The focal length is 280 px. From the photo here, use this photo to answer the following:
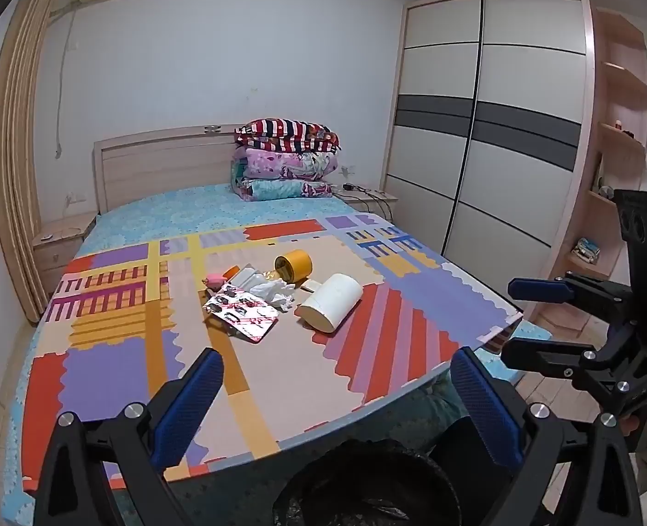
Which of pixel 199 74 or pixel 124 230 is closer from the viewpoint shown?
pixel 124 230

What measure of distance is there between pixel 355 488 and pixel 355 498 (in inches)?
1.19

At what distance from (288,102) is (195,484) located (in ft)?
7.35

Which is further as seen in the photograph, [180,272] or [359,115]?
[359,115]

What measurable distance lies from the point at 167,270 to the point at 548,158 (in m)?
1.90

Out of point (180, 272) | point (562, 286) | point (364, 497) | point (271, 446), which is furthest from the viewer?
point (180, 272)

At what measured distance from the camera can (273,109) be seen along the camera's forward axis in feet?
6.18

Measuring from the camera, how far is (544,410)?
58mm

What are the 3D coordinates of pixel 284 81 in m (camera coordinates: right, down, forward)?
(-0.312, -1.371, 1.807)

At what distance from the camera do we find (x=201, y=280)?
0.44 meters

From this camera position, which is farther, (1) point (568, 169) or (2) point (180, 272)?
(1) point (568, 169)

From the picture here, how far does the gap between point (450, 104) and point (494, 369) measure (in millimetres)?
1952

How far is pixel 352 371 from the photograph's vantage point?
1.023 ft

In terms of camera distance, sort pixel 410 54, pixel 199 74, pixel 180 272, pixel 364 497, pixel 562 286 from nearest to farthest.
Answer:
1. pixel 562 286
2. pixel 364 497
3. pixel 180 272
4. pixel 199 74
5. pixel 410 54

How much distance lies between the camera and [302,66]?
5.911 feet

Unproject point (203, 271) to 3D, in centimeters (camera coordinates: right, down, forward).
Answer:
(-20.7, 1.4, 45.8)

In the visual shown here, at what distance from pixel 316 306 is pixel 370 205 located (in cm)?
189.2

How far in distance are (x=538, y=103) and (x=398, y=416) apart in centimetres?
188.2

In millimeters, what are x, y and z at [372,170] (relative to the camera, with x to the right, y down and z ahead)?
(454, -869, 2524)

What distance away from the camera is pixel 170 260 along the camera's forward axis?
47.7cm

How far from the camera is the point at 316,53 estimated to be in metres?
1.78

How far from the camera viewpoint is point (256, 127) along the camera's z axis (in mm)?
1540

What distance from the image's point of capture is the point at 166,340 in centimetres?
31.5
